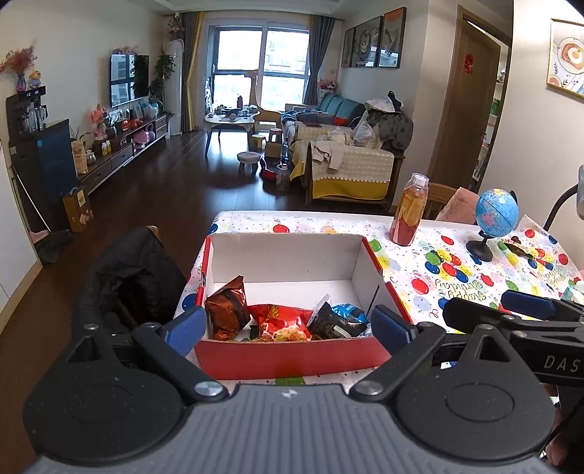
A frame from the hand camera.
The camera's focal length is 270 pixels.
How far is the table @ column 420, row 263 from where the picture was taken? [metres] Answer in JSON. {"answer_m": 0.617}
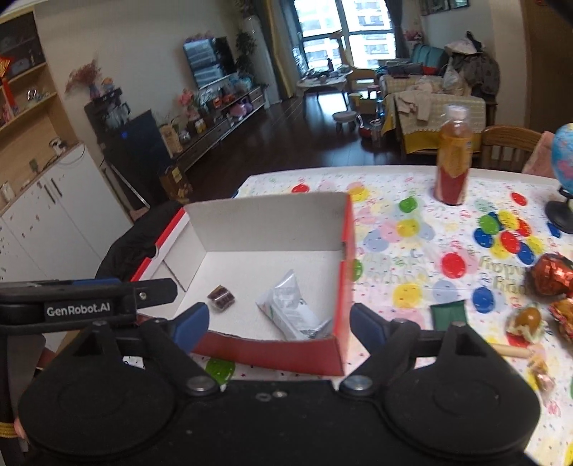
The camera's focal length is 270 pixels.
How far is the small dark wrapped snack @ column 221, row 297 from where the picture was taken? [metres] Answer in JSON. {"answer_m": 0.376}
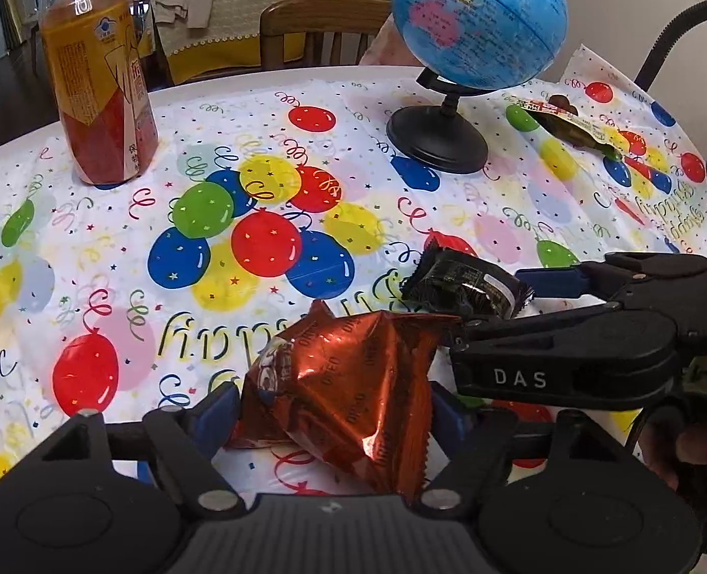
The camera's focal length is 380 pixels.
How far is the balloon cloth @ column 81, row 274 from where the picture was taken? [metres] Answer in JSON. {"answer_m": 0.197}
